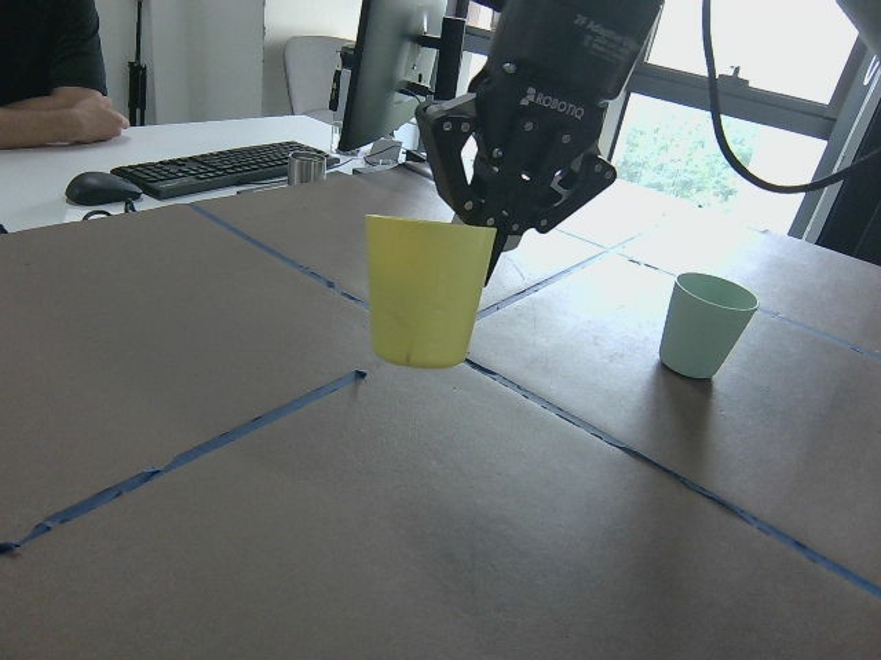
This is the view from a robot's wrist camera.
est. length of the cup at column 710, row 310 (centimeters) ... 10
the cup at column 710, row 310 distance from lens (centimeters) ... 56
